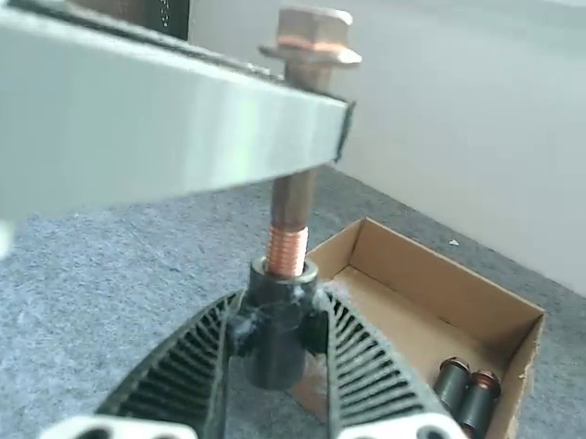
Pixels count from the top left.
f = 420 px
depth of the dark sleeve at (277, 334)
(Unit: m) Roughly 0.109 m from the viewpoint.
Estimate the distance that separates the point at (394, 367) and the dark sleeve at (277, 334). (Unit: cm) Roughly 3.3 cm.
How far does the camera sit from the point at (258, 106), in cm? Its depth is about 6.6 cm.
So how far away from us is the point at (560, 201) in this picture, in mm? Close to 402 mm.
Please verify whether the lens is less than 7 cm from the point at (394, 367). Nope.
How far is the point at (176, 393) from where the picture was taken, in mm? 83 mm.
